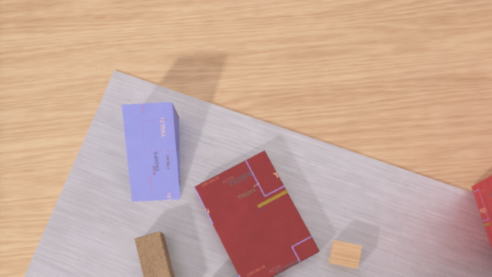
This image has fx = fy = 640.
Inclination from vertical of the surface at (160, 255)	89 deg
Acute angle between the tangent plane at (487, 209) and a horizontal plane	90 deg
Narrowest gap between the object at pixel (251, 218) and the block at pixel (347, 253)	0.5 in
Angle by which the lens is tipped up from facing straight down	14 deg
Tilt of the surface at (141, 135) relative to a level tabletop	30 deg
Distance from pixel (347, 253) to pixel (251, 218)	4.1 in
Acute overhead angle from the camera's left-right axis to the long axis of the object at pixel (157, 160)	88 deg
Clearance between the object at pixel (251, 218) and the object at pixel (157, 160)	0.7 in
